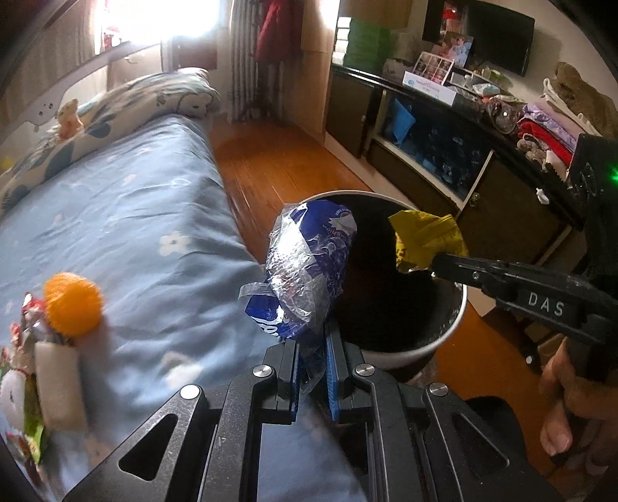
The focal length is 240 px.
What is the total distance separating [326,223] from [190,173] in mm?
339

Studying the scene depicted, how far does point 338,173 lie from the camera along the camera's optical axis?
1342mm

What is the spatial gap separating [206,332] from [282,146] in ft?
5.23

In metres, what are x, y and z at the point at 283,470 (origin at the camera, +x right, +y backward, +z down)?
(-0.023, -0.129, 0.151)

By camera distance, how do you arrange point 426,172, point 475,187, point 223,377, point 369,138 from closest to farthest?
point 223,377, point 475,187, point 426,172, point 369,138

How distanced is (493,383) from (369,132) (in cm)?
136.2

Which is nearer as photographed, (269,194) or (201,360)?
(201,360)

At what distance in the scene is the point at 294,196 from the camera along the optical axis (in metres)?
1.17

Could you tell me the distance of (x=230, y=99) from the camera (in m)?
1.61

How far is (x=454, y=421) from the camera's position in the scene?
0.05 meters

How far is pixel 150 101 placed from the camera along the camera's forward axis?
21.18 inches

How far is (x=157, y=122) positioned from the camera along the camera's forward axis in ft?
1.82

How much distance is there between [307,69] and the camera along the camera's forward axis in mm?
1319

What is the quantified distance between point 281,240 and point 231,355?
4.66 inches

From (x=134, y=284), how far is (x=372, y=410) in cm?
26.2

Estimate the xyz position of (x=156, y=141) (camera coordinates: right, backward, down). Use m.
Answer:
(-0.407, -0.461, -0.322)

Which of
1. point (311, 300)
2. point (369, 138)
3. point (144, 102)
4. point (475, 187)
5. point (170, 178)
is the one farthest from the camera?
point (369, 138)

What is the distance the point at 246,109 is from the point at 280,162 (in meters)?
0.91

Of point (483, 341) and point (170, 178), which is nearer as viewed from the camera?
point (170, 178)

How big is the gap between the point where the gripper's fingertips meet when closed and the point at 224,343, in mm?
102

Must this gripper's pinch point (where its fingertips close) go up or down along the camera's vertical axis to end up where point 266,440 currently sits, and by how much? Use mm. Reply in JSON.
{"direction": "down", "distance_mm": 96}

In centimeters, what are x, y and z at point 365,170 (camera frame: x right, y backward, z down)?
(29.8, -130.0, -55.8)

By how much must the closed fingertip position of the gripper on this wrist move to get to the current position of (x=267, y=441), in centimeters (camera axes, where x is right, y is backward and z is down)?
(-3.4, -1.2, 9.6)

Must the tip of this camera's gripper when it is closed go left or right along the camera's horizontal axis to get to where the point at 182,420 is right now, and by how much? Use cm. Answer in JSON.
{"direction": "left", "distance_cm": 3.6}

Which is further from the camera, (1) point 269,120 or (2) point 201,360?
(1) point 269,120

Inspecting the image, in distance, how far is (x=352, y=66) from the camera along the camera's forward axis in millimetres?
1029

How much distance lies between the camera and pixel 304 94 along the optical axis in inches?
59.06
